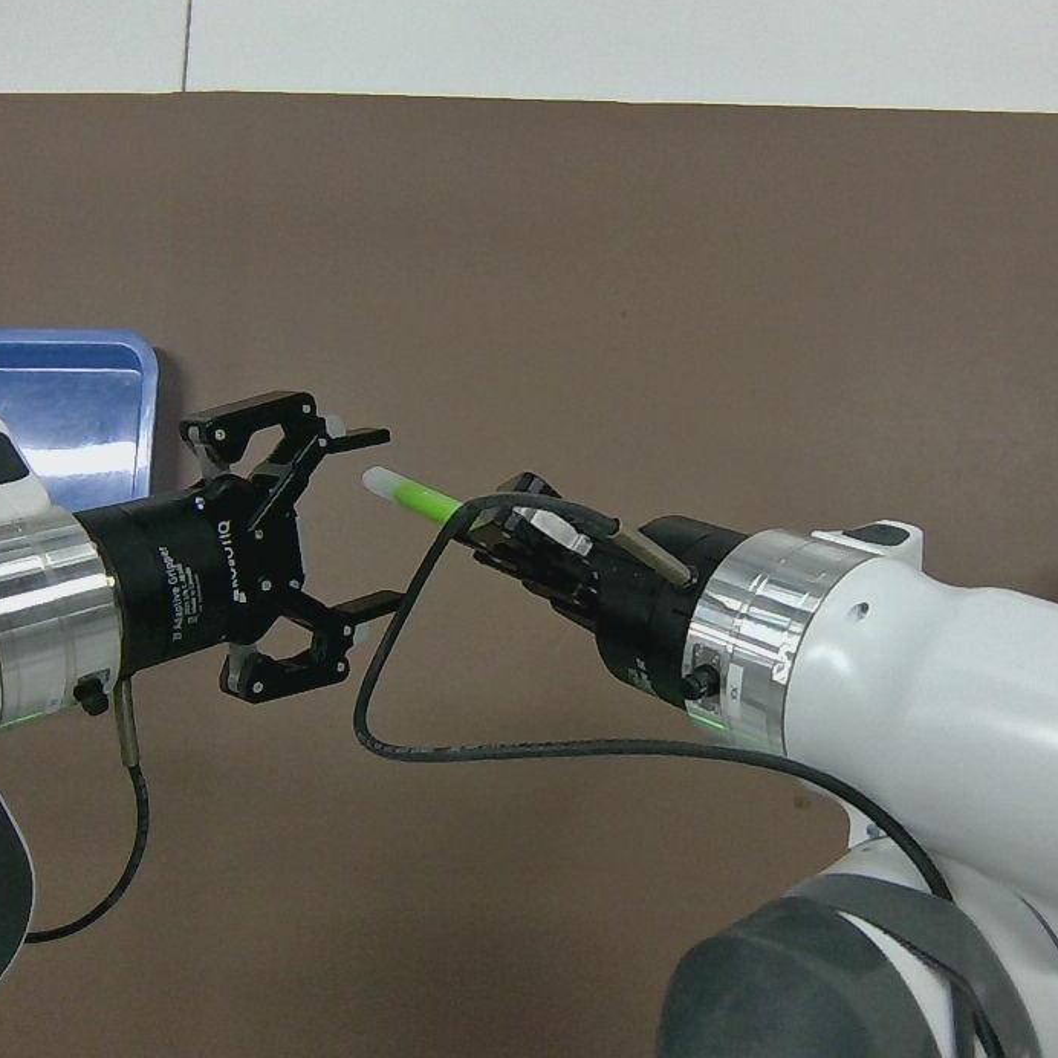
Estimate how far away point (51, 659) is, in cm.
41.3
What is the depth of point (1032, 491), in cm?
89.1
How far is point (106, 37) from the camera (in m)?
0.940
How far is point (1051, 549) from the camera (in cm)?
88.5
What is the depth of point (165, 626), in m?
0.455
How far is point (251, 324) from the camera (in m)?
0.897
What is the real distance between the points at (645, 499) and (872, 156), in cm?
36.9
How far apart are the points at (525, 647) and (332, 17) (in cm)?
58.9
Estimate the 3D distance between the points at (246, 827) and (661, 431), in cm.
46.8
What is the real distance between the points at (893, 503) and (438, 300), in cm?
42.9
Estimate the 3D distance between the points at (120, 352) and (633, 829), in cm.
57.6
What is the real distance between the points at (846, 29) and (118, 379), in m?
0.709
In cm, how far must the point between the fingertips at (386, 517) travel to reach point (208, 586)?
13.3
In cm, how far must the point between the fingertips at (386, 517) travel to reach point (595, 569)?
19.6
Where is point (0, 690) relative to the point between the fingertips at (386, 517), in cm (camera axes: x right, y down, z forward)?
-10.7, 6.5, -18.3
